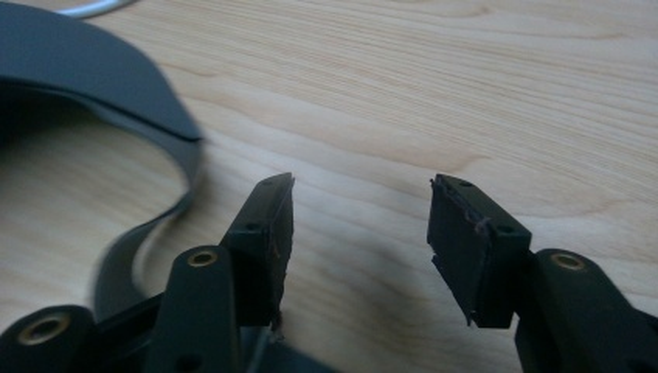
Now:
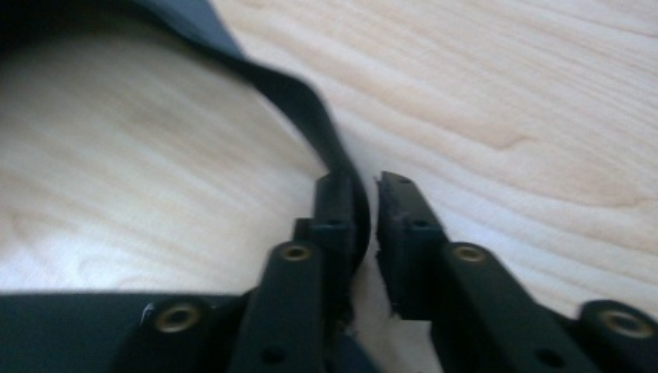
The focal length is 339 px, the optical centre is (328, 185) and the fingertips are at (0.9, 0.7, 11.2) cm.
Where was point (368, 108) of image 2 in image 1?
[315, 152]
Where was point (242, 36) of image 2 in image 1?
[193, 104]
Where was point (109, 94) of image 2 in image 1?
[76, 175]
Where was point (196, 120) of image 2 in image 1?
[152, 187]
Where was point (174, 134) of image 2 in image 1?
[133, 203]
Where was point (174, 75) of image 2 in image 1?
[135, 149]
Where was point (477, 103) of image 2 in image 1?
[424, 130]
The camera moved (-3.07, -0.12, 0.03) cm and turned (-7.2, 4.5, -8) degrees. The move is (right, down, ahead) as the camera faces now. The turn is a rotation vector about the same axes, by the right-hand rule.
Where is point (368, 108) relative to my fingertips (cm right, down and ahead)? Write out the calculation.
Match in image 1: (315, 152)
Lens distortion: small
With the camera's turn undone = (315, 152) rotated by (7.2, -4.5, 8) degrees = (296, 105)
Parallax in x = 296 − 368 = -72 px
Pixels from centre = 296 − 328 = -32 px
Depth = (focal length × move right − pixels from centre × move ahead) ÷ parallax = (339 × (-3.07) − (-32) × 0.03) ÷ (-72) = (-1040.73 − (-0.96)) ÷ (-72) = -1039.77 ÷ (-72) = 14.4 cm
Right of the camera = (x − centre x) × depth ÷ focal length = (368 − 328) × 14.4 ÷ 339 = 1.7 cm
Down from the camera = (y − centre y) × depth ÷ focal length = (108 − 185) × 14.4 ÷ 339 = -3.3 cm
Offset = (right, down, depth) − fingertips = (1.7, -3.3, 14.4) − (0.9, 0.7, 11.2) = (0.8, -4.0, 3.2) cm
Between the fingers? no
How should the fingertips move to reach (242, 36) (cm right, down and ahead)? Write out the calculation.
Match in image 1: (193, 104)
Lens distortion: small
With the camera's turn undone = (193, 104) rotated by (7.2, -4.5, 8) degrees = (171, 32)
Parallax in x = 171 − 242 = -71 px
Pixels from centre = 171 − 328 = -157 px
Depth = (focal length × move right − pixels from centre × move ahead) ÷ parallax = (339 × (-3.07) − (-157) × 0.03) ÷ (-71) = (-1040.73 − (-4.71)) ÷ (-71) = -1036.02 ÷ (-71) = 14.6 cm
Right of the camera = (x − centre x) × depth ÷ focal length = (242 − 328) × 14.6 ÷ 339 = -3.7 cm
Down from the camera = (y − centre y) × depth ÷ focal length = (36 − 185) × 14.6 ÷ 339 = -6.4 cm
Offset = (right, down, depth) − fingertips = (-3.7, -6.4, 14.6) − (0.9, 0.7, 11.2) = (-4.6, -7.1, 3.4) cm
Between the fingers? no
